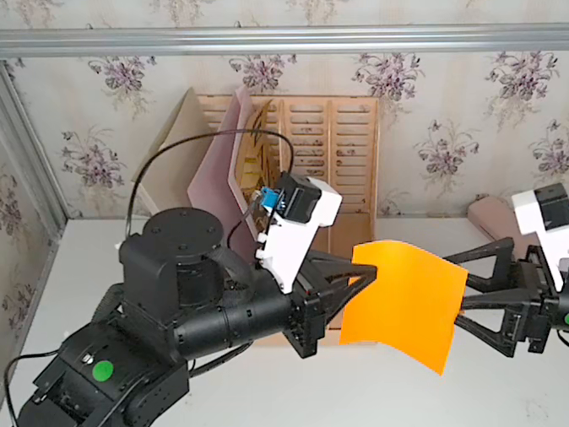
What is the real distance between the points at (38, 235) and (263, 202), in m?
0.891
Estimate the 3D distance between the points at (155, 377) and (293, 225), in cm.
15.2
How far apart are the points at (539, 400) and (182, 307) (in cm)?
70.7
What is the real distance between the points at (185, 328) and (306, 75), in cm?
69.6
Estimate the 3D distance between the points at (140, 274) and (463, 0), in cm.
76.3
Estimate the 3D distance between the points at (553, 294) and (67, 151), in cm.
95.4
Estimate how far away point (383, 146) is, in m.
1.153
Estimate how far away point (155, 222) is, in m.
0.443
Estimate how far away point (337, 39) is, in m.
0.987
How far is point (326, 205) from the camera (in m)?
0.488
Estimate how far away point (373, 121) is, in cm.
110.5
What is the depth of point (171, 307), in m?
0.440
